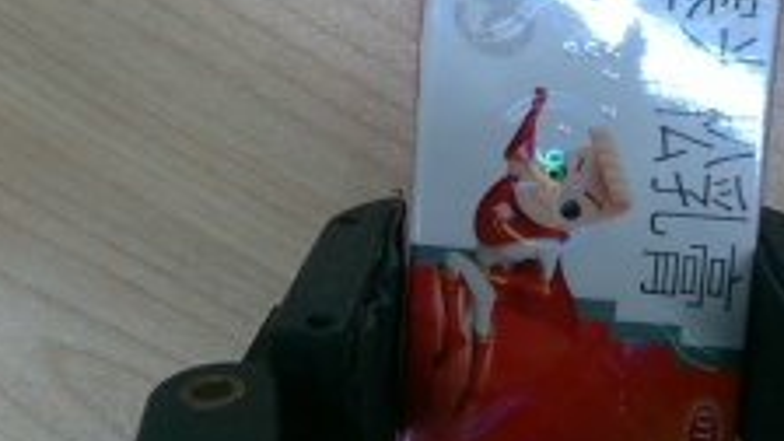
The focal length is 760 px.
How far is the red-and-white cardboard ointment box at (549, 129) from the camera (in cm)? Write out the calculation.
Real span ~ 3.7 cm
Edge pixels: (417, 121), (759, 142)
Apparent span = sqrt((759 - 417)**2 + (142 - 121)**2) = 343 px
Depth = focal length * real span / apparent span = 760 * 3.7 / 343 = 8.2 cm
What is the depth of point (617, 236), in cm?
8.4
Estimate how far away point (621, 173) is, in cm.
8.3
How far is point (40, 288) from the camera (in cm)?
11.3
